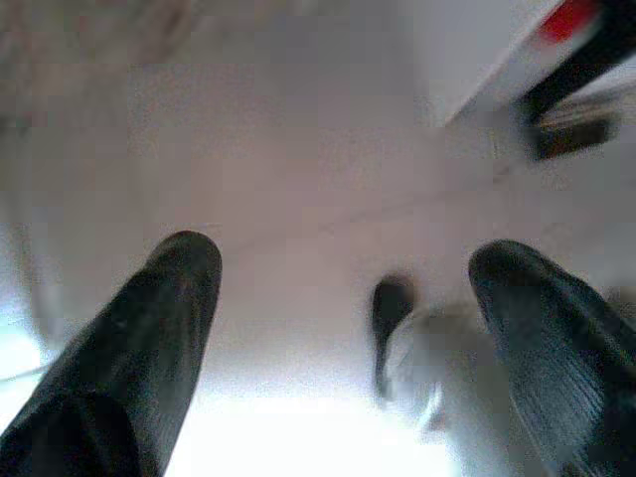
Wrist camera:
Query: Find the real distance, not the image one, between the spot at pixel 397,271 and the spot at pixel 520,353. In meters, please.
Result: 0.549 meters.
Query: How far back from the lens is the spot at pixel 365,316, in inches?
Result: 24.9 inches.
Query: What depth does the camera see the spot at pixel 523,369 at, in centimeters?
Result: 8.1 centimeters.
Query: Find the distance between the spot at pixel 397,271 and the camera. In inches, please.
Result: 24.6 inches.
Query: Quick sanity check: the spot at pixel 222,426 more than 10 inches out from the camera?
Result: Yep.
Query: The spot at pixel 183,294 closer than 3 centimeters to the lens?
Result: Nope.
